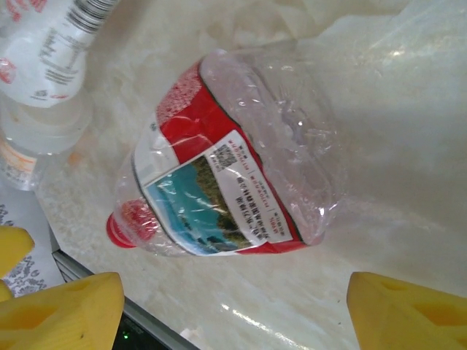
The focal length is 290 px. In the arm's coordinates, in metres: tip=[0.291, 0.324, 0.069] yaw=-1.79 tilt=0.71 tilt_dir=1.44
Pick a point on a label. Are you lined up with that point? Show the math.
Label: at (227, 197)
Where the gripper would land if lowered vertically: (282, 240)
Offset right in the picture ≈ -0.025 m
Offset up in the picture ≈ 0.011 m
Picture right, in the arm's axes = (cos(yaw), sin(yaw)) = (cos(-1.79), sin(-1.79)) = (-0.217, -0.976)
Picture up, in the arm's axes = (-sin(yaw), cos(yaw)) = (0.976, -0.217)
Move = offset right × picture right + offset up × picture up = -0.025 × (-0.217, -0.976) + 0.011 × (0.976, -0.217) = (0.016, 0.022) m
Target = tip + move = (0.291, 0.324) + (0.016, 0.022) = (0.307, 0.346) m
Distance to move = √(0.016² + 0.022²) = 0.027 m
Lined up (within 0.02 m)? 0.027 ≥ 0.02, so no
